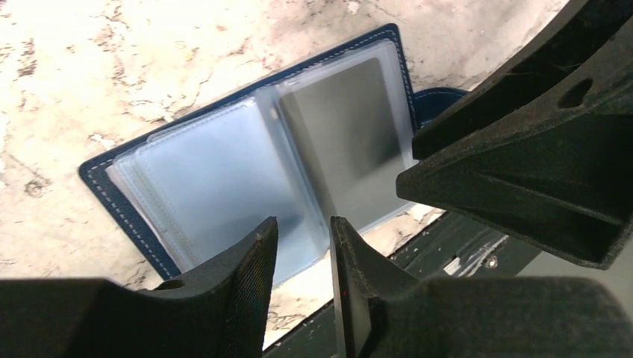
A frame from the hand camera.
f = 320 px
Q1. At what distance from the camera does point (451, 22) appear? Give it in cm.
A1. 18.4 centimetres

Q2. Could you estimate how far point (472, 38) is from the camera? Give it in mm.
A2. 195 millimetres

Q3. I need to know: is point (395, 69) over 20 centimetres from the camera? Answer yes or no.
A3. no

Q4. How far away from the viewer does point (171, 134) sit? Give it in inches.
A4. 5.0 inches

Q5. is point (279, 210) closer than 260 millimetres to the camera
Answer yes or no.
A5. yes

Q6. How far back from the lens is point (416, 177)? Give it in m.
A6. 0.138 metres

